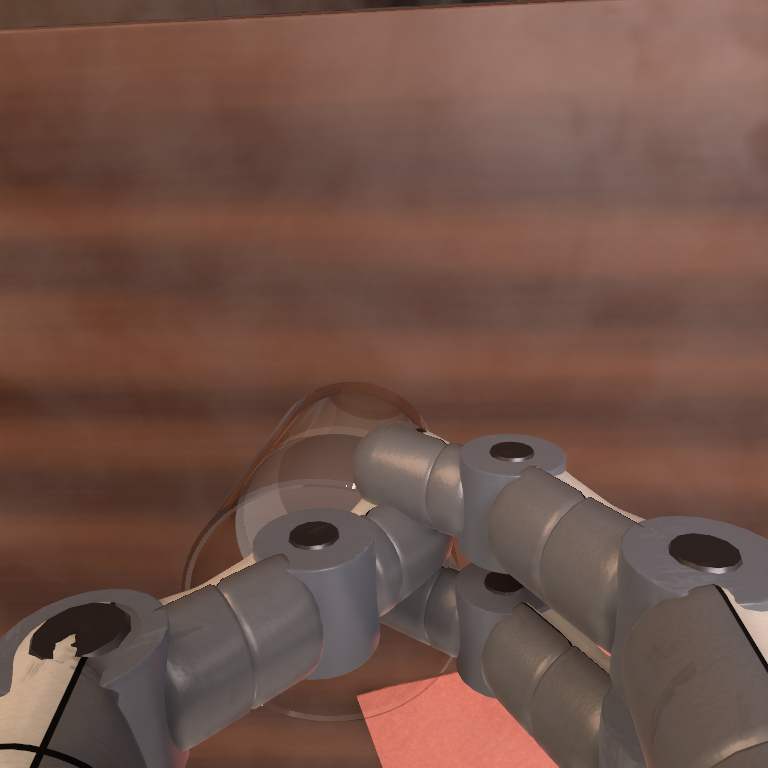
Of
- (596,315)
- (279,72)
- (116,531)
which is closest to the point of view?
(279,72)

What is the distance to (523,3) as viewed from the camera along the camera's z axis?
0.214 meters

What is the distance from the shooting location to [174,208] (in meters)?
0.239

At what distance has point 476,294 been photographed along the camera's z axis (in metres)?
0.243

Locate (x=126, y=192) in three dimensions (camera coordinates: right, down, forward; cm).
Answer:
(-9.1, -6.8, 23.8)

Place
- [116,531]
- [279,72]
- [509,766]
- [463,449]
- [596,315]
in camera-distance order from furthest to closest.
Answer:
[509,766], [116,531], [596,315], [279,72], [463,449]

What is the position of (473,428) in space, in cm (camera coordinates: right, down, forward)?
(3.4, 1.7, 25.9)

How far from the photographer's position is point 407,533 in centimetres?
10.8

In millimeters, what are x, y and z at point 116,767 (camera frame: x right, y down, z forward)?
(-26, 37, 65)

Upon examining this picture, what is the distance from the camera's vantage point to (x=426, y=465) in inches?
4.17

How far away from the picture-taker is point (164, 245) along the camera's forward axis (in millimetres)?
243

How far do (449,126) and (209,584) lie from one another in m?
0.183

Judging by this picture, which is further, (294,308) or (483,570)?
(294,308)

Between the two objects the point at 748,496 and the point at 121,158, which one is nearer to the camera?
the point at 121,158

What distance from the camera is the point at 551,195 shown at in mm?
232

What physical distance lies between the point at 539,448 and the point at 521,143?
0.155 metres

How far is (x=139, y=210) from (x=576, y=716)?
216 mm

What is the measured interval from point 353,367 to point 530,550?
0.171 metres

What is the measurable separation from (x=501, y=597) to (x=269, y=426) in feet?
0.557

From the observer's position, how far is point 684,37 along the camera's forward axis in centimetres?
21.5

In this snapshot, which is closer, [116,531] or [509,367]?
[509,367]

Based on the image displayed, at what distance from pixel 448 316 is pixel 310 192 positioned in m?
0.066

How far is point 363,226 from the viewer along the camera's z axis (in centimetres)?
23.8
